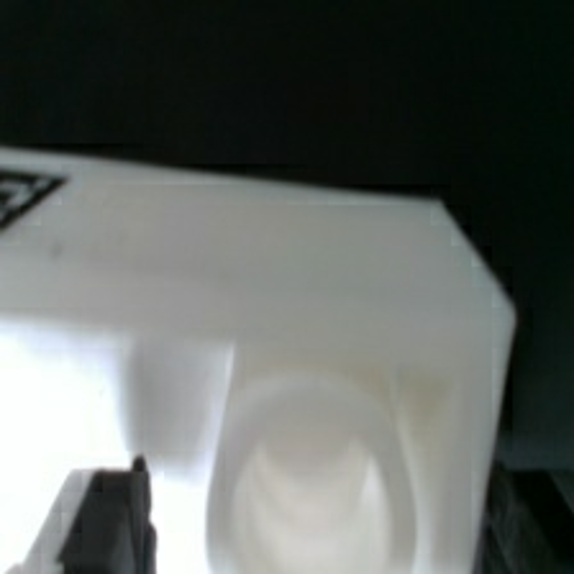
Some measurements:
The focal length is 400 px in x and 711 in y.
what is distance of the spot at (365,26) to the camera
Roughly 3.0 inches.
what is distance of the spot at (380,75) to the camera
Roughly 3.1 inches.
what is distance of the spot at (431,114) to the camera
Roughly 3.1 inches.
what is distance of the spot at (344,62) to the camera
Roughly 3.1 inches.
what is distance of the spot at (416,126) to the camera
Roughly 3.2 inches.
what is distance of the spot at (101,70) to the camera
Roughly 3.2 inches.
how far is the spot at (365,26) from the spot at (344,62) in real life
Roughly 0.2 inches in a straight line.
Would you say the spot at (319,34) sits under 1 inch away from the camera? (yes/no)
No.
